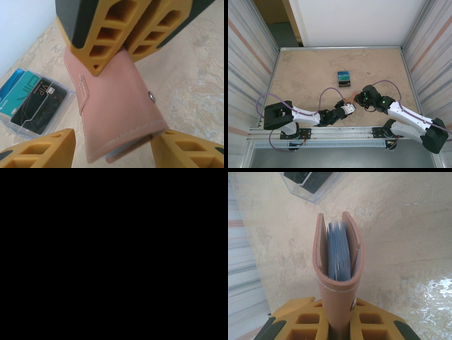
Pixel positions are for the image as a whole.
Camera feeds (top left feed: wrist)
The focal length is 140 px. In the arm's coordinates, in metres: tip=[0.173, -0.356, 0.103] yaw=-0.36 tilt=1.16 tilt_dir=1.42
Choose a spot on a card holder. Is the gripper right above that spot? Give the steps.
Card holder: at (115, 115)
Spot straight below the gripper: (111, 132)
Gap right in the image ~ 0.016 m
Gap up in the image ~ -0.003 m
Image right, in the arm's axes = (cos(yaw), sin(yaw)) = (cos(-0.36), sin(-0.36)) = (0.936, -0.352)
Image up, in the arm's axes = (-sin(yaw), cos(yaw)) = (0.352, 0.936)
Move = gap right * image right + gap up * image up = 0.016 * (0.936, -0.352) + (-0.003) * (0.352, 0.936) = (0.014, -0.008) m
Goal = tip + move = (0.173, -0.356) + (0.014, -0.008) = (0.187, -0.364) m
Length of the move = sqrt(0.014**2 + (-0.008)**2) = 0.016 m
Lined up (within 0.02 m)? 0.016 < 0.02, so yes
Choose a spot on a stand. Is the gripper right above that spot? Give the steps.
Stand: at (33, 101)
Spot straight below the gripper: (111, 132)
Gap right in the image ~ -0.172 m
Gap up in the image ~ 0.088 m
Image right, in the arm's axes = (cos(yaw), sin(yaw)) = (cos(-0.36), sin(-0.36)) = (0.936, -0.352)
Image up, in the arm's axes = (-sin(yaw), cos(yaw)) = (0.352, 0.936)
Move = gap right * image right + gap up * image up = -0.172 * (0.936, -0.352) + 0.088 * (0.352, 0.936) = (-0.130, 0.143) m
Goal = tip + move = (0.173, -0.356) + (-0.130, 0.143) = (0.043, -0.213) m
Length of the move = sqrt((-0.130)**2 + 0.143**2) = 0.193 m
Lined up (within 0.02 m)? 0.193 >= 0.02, so no
